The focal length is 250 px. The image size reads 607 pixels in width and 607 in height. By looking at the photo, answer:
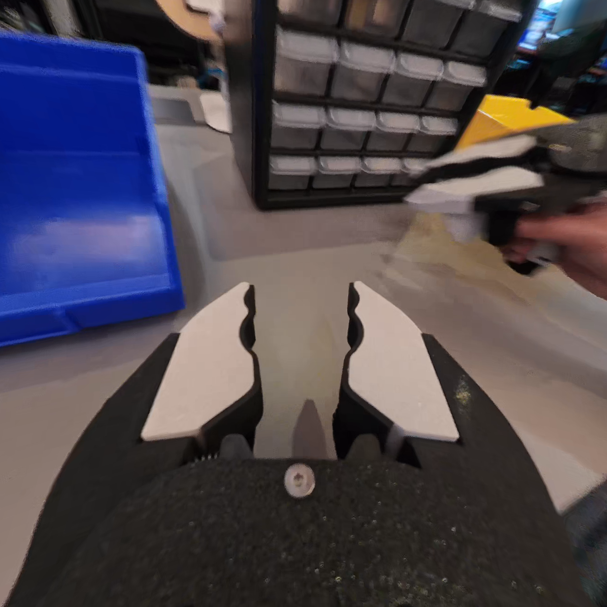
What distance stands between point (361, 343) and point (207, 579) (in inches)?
2.60

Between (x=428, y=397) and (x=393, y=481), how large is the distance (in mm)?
28

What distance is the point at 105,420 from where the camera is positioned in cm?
6.3

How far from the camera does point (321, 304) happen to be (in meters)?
0.239

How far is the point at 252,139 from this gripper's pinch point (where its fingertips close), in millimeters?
192

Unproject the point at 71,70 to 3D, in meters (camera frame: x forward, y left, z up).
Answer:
(0.263, 0.239, 0.241)

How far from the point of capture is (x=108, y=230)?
0.810 ft

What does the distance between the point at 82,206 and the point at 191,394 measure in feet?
0.980

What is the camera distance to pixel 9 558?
0.389ft

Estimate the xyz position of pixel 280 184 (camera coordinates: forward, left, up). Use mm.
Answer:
(299, 27, 140)

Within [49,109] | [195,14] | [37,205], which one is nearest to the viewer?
[37,205]

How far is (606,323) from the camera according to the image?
288mm

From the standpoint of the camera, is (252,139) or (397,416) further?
(252,139)

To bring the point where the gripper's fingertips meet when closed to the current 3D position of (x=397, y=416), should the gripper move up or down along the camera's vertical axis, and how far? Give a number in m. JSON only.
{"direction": "down", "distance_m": 0.038}

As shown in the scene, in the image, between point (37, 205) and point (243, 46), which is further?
point (37, 205)

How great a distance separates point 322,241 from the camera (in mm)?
295

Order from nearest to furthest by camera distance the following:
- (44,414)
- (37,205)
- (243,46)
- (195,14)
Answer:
(44,414)
(243,46)
(37,205)
(195,14)

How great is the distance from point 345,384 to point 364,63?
0.925 ft

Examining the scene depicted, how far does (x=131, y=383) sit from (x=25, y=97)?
38.5 cm

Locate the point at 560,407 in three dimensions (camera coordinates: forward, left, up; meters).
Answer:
(0.213, -0.214, -0.087)

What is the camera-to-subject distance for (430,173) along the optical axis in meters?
0.244

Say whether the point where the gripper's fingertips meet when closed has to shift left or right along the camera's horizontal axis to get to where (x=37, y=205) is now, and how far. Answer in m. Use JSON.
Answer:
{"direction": "left", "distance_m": 0.260}

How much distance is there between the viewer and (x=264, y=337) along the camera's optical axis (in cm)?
20.9

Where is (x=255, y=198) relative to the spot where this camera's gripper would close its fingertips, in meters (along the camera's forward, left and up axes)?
(0.149, 0.054, 0.111)

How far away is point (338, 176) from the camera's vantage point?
1.039ft

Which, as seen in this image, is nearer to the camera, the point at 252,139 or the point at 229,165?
the point at 252,139

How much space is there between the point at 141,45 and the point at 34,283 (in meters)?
1.772
